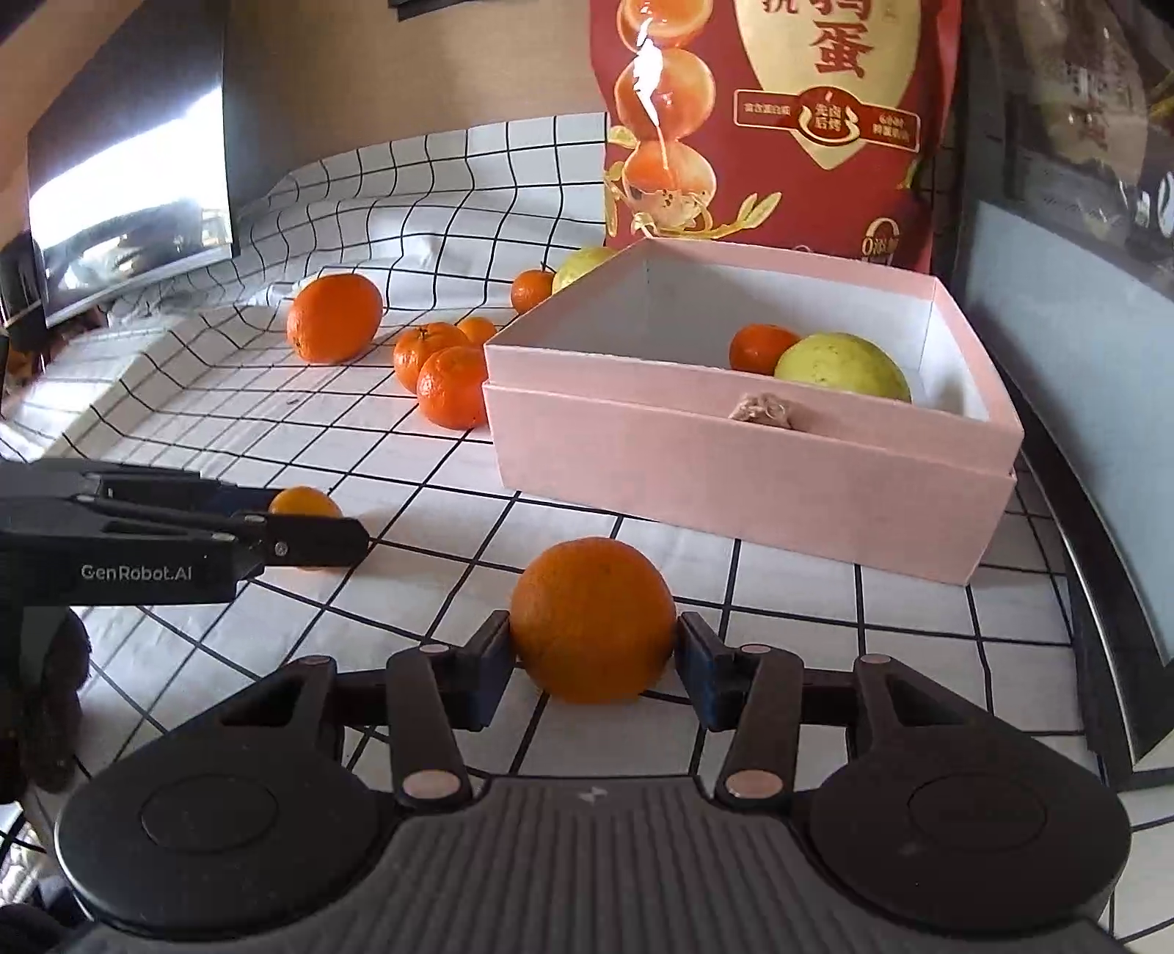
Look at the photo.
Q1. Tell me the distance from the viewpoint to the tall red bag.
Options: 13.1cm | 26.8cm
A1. 26.8cm

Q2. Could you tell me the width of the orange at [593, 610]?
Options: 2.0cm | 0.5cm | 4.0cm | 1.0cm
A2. 4.0cm

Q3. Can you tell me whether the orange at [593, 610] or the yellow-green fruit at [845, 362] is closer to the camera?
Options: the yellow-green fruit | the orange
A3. the orange

